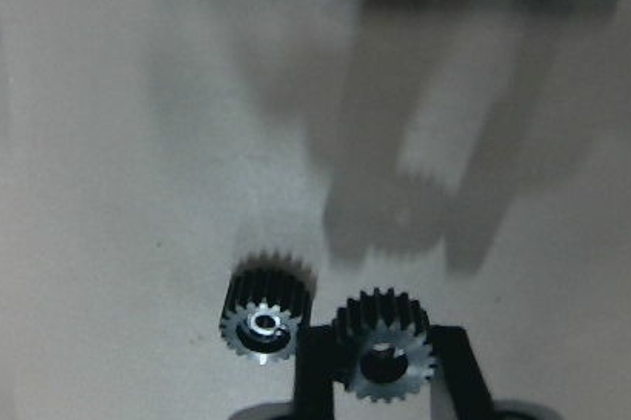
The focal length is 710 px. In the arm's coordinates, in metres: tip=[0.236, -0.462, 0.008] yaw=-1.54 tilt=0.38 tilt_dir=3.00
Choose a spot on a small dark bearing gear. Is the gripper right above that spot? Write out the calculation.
Small dark bearing gear: pixel (379, 354)
Where the gripper would land: (381, 370)
Error right in the picture ≈ -0.001 m
Error up in the picture ≈ 0.010 m
Picture right, in the arm's axes = (cos(yaw), sin(yaw)) = (cos(-1.54), sin(-1.54)) = (0.031, -1.000)
Picture up, in the arm's axes = (-sin(yaw), cos(yaw)) = (1.000, 0.031)
Move = error right × picture right + error up × picture up = -0.001 × (0.031, -1.000) + 0.010 × (1.000, 0.031) = (0.010, 0.001) m
Target = tip + move = (0.236, -0.462) + (0.010, 0.001) = (0.246, -0.461) m
Distance to move = √(0.010² + 0.001²) = 0.010 m
Lined up (within 0.02 m)? 0.010 < 0.02, so yes
